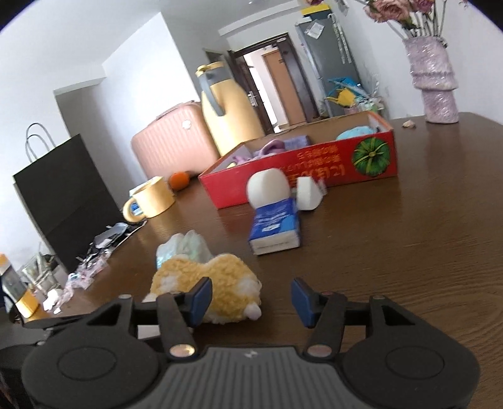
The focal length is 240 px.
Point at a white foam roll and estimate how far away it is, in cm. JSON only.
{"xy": [268, 186], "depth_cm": 31.5}
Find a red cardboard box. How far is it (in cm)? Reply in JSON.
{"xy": [369, 156], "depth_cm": 29.5}
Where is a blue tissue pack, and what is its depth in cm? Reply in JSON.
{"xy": [275, 230], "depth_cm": 25.2}
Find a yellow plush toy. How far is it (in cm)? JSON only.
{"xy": [236, 287], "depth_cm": 17.9}
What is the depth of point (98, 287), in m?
0.365
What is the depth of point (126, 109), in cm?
291.0
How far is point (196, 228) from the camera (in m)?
0.407
